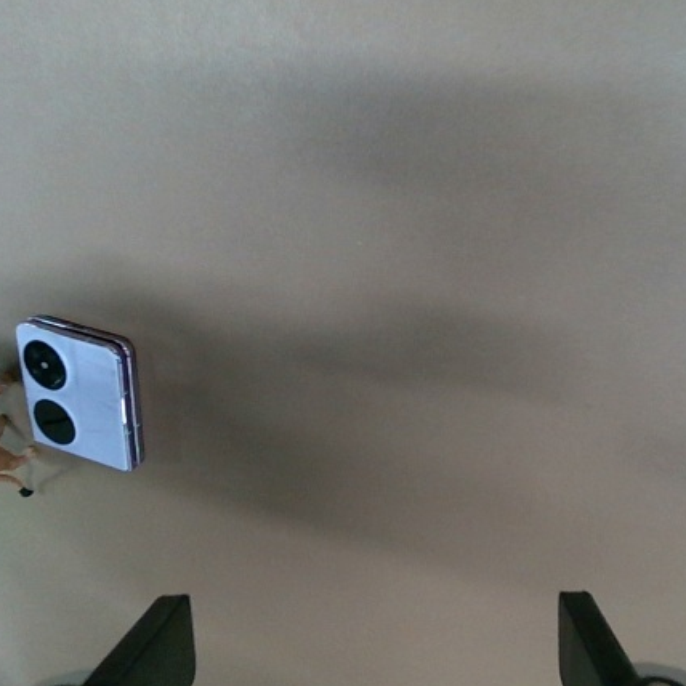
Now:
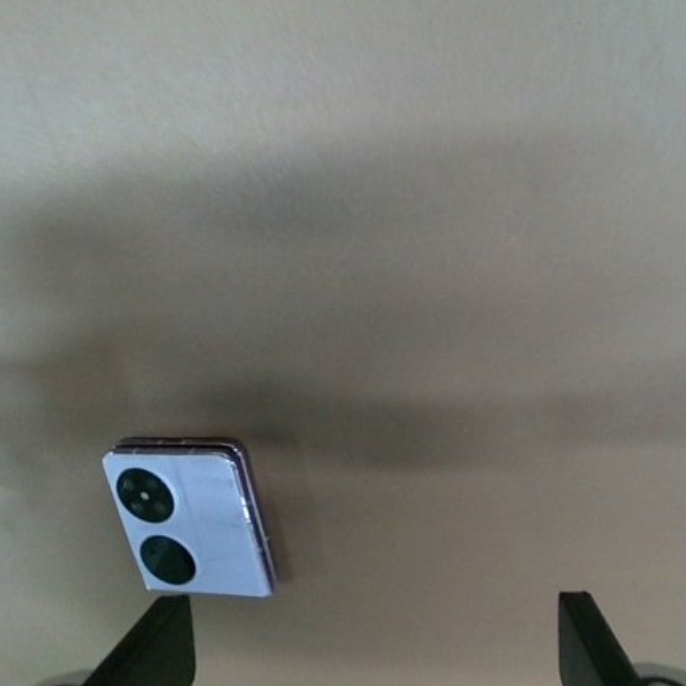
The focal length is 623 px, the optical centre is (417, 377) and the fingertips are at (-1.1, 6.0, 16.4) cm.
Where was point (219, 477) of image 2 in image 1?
[105, 366]
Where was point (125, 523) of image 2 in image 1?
[26, 383]
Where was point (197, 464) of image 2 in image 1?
[90, 351]
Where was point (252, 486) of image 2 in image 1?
[133, 380]
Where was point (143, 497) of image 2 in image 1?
[43, 366]
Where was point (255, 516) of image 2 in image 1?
[130, 405]
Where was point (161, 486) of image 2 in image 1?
[58, 361]
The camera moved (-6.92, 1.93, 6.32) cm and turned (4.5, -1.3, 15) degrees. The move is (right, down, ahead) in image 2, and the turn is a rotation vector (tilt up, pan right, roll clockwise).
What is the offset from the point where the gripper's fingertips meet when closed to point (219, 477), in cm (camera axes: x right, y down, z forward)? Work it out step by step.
Match in image 1: (105, 366)
Lens distortion: small
Corrected for the turn = (105, 366) rotated by (-4.5, 1.3, -15) degrees = (134, 493)
Disparity in x = 134 − 219 = -85 px
Pixels from centre = 134 − 417 = -283 px
Depth = (focal length × move right − pixels from centre × move ahead) / disparity = (623 × (-6.92) − (-283) × 6.32) / (-85) = (-4311.16 − (-1788.56)) / (-85) = -2522.6 / (-85) = 29.7 cm
Right of the camera = (x − centre x) × depth / focal length = (219 − 417) × 29.7 / 623 = -9.4 cm
Down from the camera = (y − centre y) × depth / focal length = (477 − 377) × 29.7 / 623 = 4.8 cm
From the fingertips = (right, down, depth) − fingertips = (-9.4, 4.8, 29.7) − (-1.1, 6.0, 16.4) = (-8.3, -1.2, 13.3) cm
Would closing now pinch that exact spot? no
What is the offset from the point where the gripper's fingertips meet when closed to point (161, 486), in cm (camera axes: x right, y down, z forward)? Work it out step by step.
Match in image 1: (58, 361)
Lens distortion: small
Corrected for the turn = (58, 361) rotated by (-4.5, 1.3, -15) degrees = (88, 500)
Disparity in x = 88 − 161 = -73 px
Pixels from centre = 88 − 417 = -329 px
Depth = (focal length × move right − pixels from centre × move ahead) / disparity = (623 × (-6.92) − (-329) × 6.32) / (-73) = (-4311.16 − (-2079.28)) / (-73) = -2231.88 / (-73) = 30.6 cm
Right of the camera ≈ -12.7 cm
Down from the camera ≈ 5.4 cm
From the fingertips = (right, down, depth) − fingertips = (-12.7, 5.4, 30.6) − (-1.1, 6.0, 16.4) = (-11.6, -0.6, 14.2) cm
Would closing now pinch that exact spot? no
